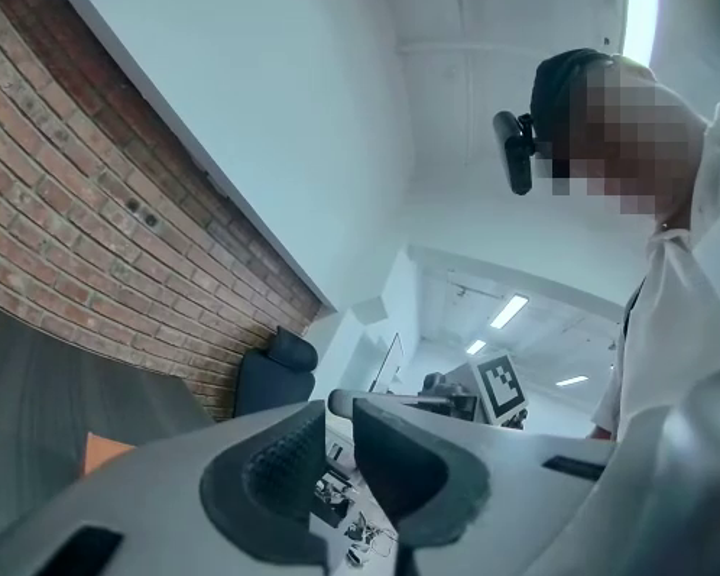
What's the camera depth reading for pixel (307, 259)? No need to be exact. -> 965 millimeters
Check: pixel (327, 271) nearer than 2300 millimeters to camera? Answer yes or no. -> yes
What is the distance between the camera and pixel (278, 207)? No need to be exact. -> 732 millimeters
